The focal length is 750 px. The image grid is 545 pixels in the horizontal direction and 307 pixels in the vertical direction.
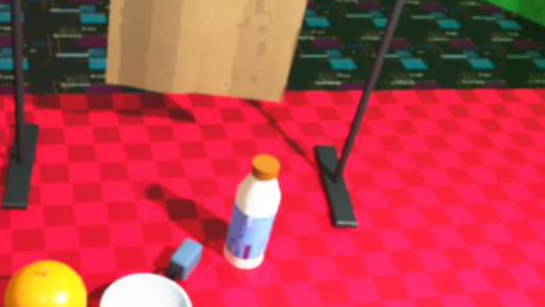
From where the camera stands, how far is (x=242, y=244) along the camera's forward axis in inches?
33.93

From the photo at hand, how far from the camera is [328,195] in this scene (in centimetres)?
100.6

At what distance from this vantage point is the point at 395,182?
3.516ft

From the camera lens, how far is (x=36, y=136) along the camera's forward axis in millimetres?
976

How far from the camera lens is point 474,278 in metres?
0.953

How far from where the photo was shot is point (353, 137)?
975mm

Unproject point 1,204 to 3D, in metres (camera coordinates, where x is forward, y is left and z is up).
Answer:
(0.871, 0.323, -0.061)

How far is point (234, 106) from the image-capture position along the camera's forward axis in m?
1.138

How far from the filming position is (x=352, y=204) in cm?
99.8

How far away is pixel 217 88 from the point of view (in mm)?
919

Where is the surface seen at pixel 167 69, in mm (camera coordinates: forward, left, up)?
(887, 124, 99)
